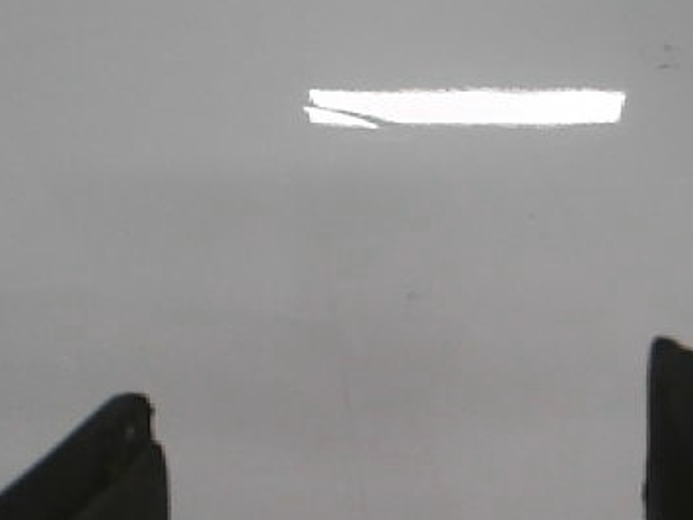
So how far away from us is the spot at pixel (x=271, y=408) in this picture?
37.6cm.
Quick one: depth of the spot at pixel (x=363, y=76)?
36.3cm.
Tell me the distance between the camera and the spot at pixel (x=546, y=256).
36.4cm.
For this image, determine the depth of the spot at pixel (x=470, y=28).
35.9cm.
